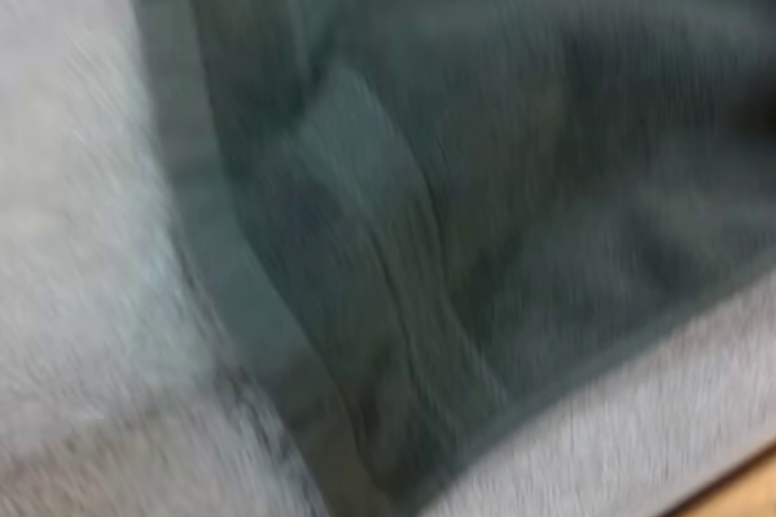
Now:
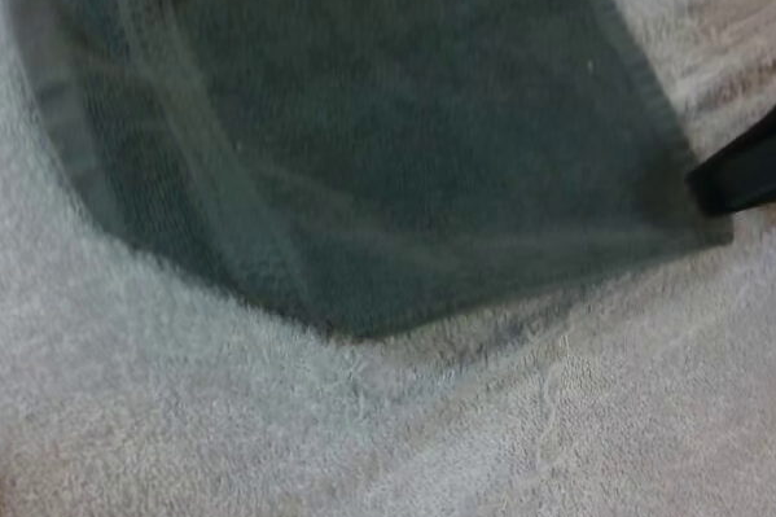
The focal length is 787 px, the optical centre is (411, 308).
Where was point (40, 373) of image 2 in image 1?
out of view
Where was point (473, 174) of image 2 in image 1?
out of view
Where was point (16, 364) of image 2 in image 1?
out of view
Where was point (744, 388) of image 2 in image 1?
out of view
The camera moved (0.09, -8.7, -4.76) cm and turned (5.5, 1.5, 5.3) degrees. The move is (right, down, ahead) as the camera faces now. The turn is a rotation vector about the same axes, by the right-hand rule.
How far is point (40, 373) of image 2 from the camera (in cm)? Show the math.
Match in image 1: out of view, so can't triangulate
Depth: about 26.7 cm
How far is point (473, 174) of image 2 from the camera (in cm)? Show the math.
Match in image 1: out of view, so can't triangulate
Depth: about 30.3 cm
